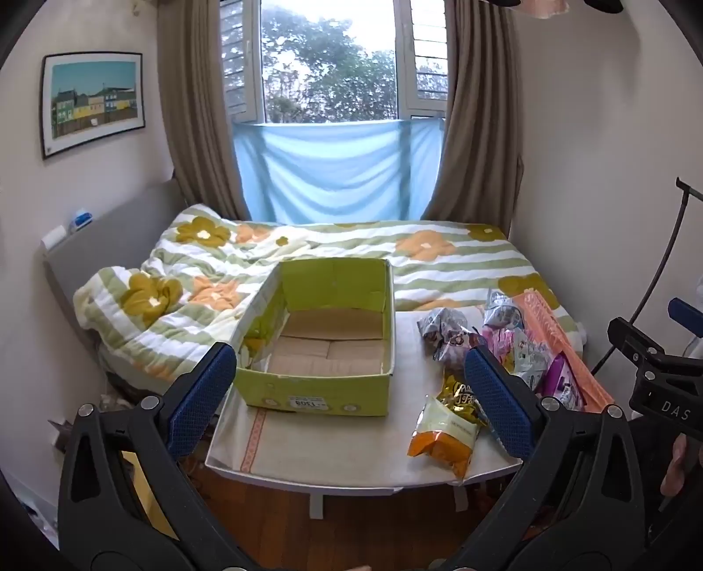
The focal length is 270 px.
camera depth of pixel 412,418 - 37.2 centimetres.
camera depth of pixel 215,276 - 108.6 centimetres.
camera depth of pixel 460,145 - 124.1 centimetres.
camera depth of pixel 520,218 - 126.7 centimetres.
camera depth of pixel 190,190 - 134.2 centimetres.
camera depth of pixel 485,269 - 105.8 centimetres.
